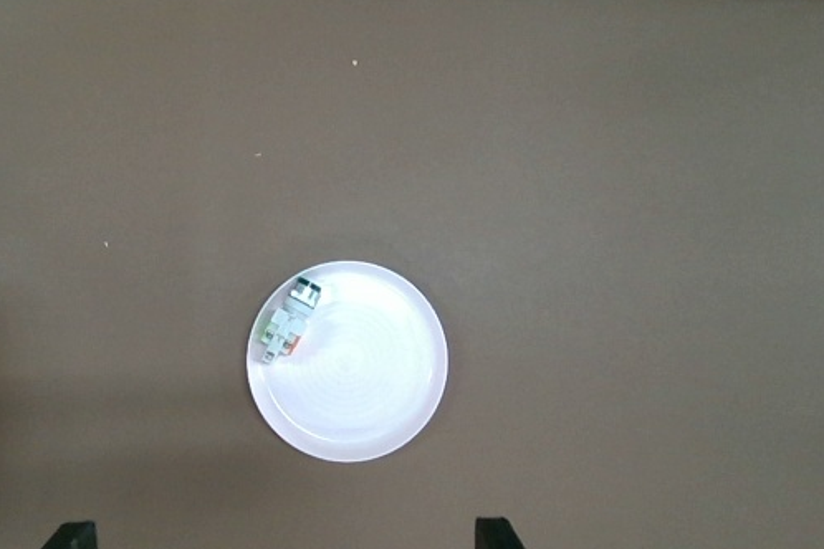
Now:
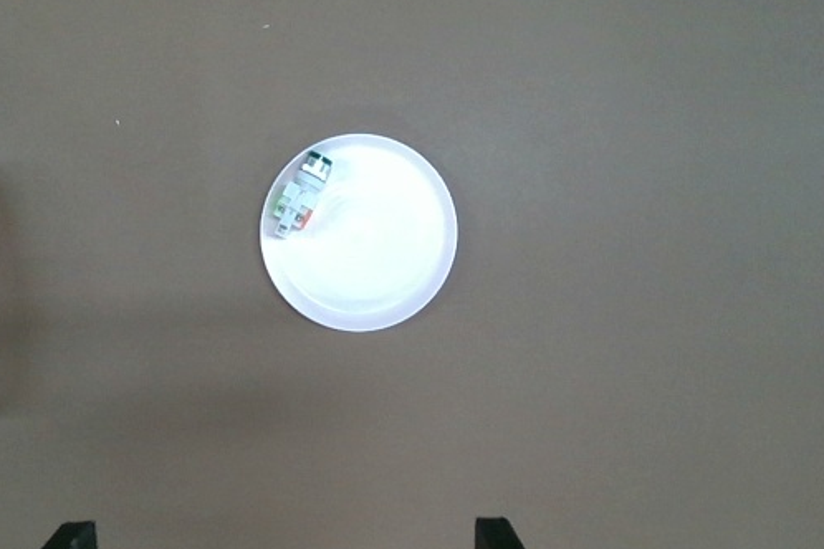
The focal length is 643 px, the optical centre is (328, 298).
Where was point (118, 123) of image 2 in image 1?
[107, 244]
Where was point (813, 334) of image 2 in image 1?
[813, 467]
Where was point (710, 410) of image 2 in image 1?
[714, 548]
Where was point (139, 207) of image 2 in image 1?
[124, 329]
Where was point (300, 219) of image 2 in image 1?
[288, 345]
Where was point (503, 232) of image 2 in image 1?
[494, 359]
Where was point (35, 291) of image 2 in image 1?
[10, 414]
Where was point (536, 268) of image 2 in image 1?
[529, 397]
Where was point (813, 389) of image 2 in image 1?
[819, 526]
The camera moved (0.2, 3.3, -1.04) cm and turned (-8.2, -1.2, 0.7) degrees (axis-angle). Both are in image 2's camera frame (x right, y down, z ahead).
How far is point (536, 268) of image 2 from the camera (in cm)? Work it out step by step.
In image 1: (529, 397)
Lens distortion: small
Corrected for the turn = (529, 397) rotated by (8.2, 1.2, -0.7) degrees = (542, 302)
Shift in y = 302 − 268 = 34 px
Pixels from centre = 302 − 298 = 4 px
Depth = (focal length × move down − pixels from centre × move ahead) / shift = (643 × 3.3 − 4 × (-1.04)) / 34 = (2121.9 − (-4.16)) / 34 = 2126.06 / 34 = 62.5 cm
